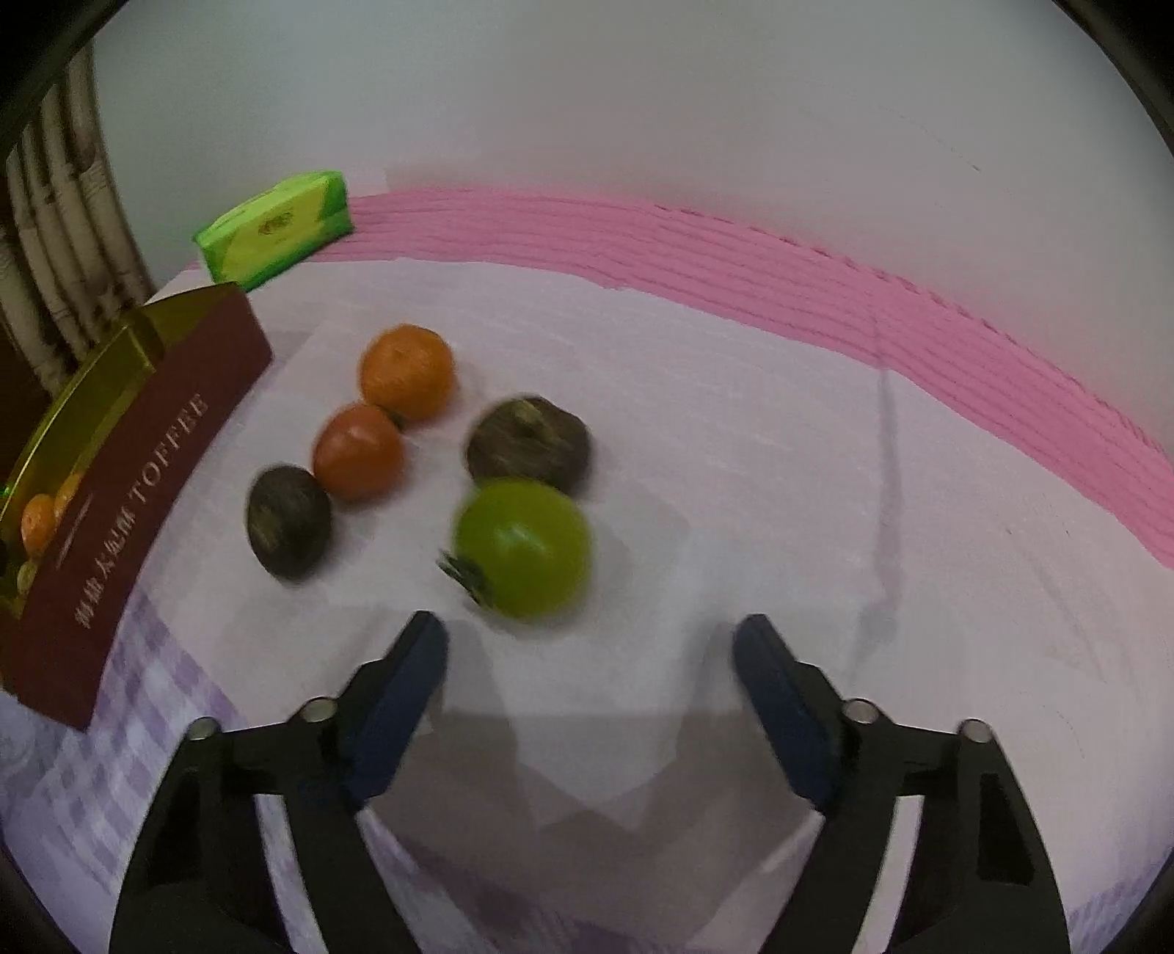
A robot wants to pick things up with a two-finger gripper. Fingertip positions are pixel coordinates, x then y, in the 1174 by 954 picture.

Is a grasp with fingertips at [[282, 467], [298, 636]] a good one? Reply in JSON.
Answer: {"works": true}

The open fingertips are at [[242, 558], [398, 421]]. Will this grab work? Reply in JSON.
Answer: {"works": false, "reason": "blocked"}

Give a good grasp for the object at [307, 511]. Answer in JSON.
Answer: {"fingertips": [[308, 465], [366, 556]]}

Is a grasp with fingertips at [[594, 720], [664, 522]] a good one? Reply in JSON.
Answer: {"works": false, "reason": "misses"}

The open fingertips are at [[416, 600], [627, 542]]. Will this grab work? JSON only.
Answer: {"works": true}

